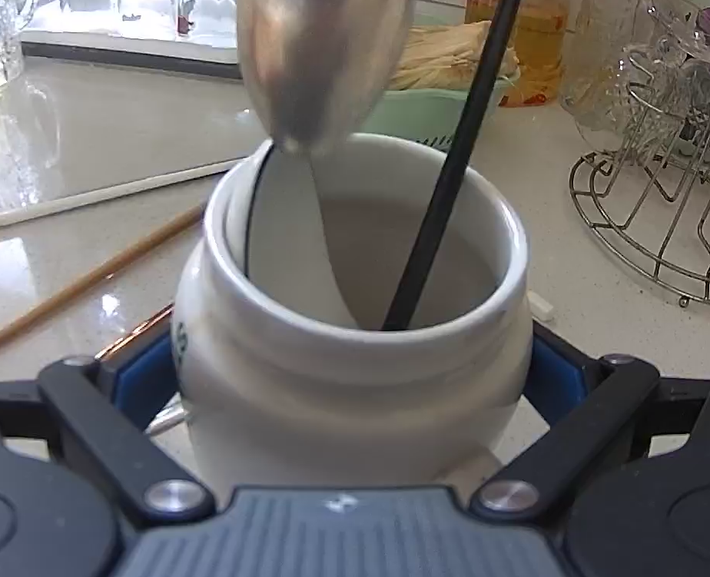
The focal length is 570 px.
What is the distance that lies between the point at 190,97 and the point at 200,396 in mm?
353

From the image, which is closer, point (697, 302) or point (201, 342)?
point (201, 342)

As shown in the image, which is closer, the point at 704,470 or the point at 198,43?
the point at 704,470

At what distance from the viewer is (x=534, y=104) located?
44.0 centimetres

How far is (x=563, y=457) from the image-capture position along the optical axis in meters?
0.067

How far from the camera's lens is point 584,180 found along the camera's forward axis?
14.17 inches

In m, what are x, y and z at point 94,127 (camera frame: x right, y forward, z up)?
(-0.181, 0.352, 0.107)

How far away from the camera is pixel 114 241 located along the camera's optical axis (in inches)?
10.92

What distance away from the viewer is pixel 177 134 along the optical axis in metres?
0.355

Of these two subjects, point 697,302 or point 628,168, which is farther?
point 628,168

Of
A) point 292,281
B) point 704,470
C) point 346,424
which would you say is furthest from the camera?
point 292,281

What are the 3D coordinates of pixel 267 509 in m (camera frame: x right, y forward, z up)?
(-0.009, 0.058, -0.024)

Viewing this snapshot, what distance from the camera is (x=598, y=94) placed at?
0.422 metres

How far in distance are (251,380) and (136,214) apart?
0.239 metres

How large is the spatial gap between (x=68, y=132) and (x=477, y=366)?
1.162ft

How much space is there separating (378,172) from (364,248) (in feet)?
0.059

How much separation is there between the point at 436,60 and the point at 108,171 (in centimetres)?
20.7

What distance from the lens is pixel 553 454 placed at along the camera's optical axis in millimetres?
68

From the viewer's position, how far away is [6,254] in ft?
0.851

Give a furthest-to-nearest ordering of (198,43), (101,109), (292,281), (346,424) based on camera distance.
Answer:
1. (198,43)
2. (101,109)
3. (292,281)
4. (346,424)

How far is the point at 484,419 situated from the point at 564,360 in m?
0.020

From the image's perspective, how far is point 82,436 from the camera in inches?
2.62

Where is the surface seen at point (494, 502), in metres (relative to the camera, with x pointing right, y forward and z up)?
(0.016, 0.061, -0.025)
